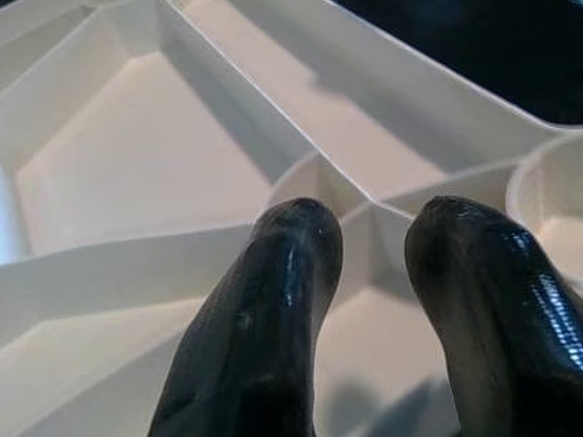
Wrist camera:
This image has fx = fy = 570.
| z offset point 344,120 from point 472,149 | 3.8 cm. |
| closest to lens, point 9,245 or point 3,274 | Point 3,274. |
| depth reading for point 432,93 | 18.8 cm. |
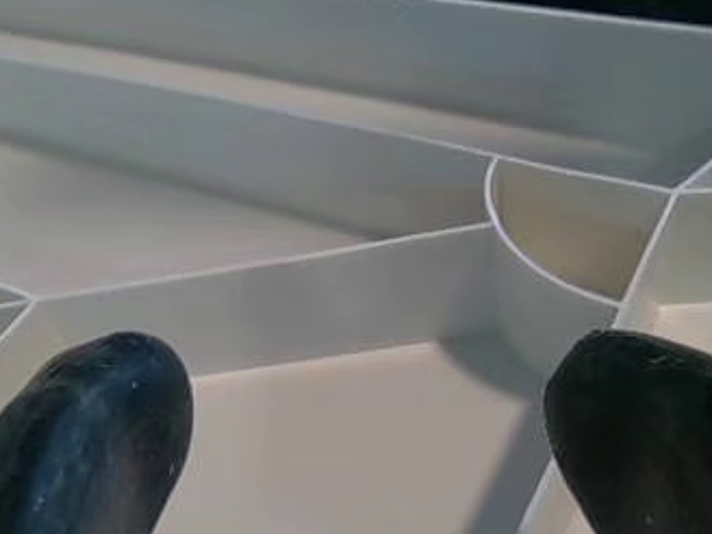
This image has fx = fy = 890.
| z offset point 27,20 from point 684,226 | 13.3 cm. |
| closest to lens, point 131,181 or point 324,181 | Point 324,181. |
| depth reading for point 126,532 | 8.1 cm. |
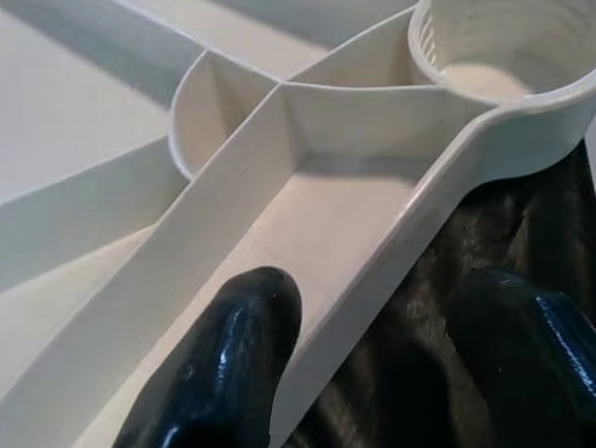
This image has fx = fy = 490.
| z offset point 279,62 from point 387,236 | 6.7 cm. |
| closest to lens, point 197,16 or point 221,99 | Point 221,99. |
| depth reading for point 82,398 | 12.3 cm. |
